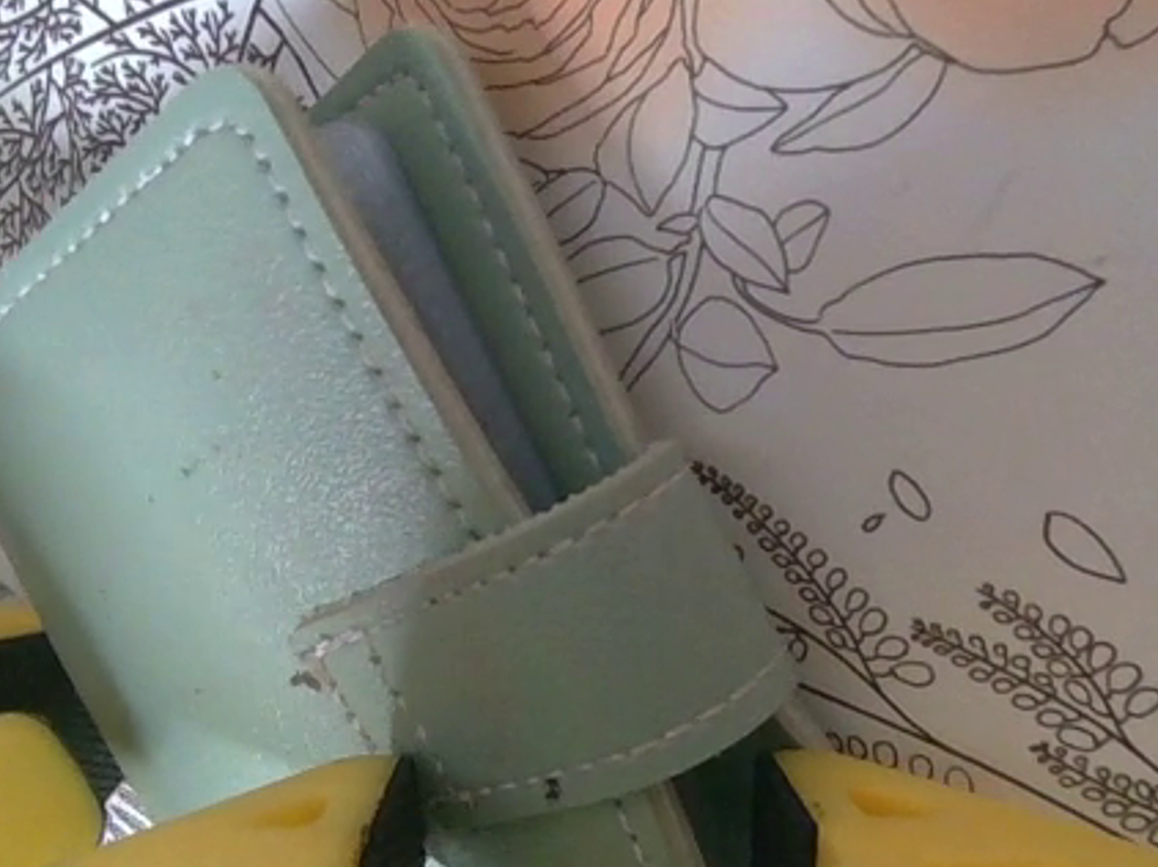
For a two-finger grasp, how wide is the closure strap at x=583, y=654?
0.9 in
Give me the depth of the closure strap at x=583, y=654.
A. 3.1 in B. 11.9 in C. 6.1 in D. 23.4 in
A
